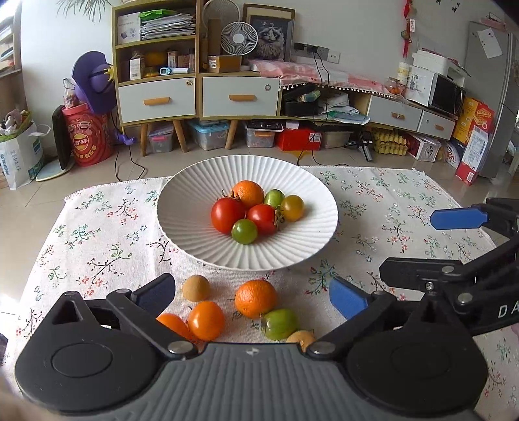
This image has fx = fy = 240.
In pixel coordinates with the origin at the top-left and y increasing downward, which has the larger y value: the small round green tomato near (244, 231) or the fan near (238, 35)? the small round green tomato
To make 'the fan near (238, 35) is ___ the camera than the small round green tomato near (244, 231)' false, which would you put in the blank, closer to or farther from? closer to
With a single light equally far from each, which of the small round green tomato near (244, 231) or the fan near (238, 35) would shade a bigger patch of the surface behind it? the fan
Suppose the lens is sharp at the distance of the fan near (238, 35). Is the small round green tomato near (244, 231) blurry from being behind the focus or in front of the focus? in front of the focus
